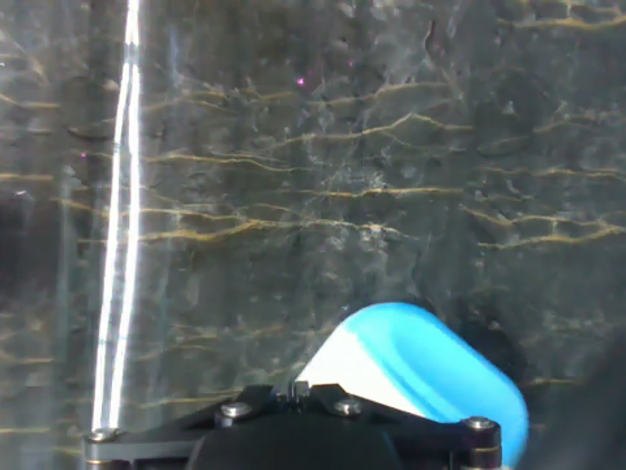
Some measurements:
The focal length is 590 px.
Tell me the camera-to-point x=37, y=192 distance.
Approximately 33.4 centimeters
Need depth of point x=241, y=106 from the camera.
Approximately 35.3 centimeters
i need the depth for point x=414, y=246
Approximately 38.8 centimeters
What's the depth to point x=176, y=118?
Approximately 34.5 centimeters
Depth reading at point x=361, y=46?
Approximately 36.8 centimeters
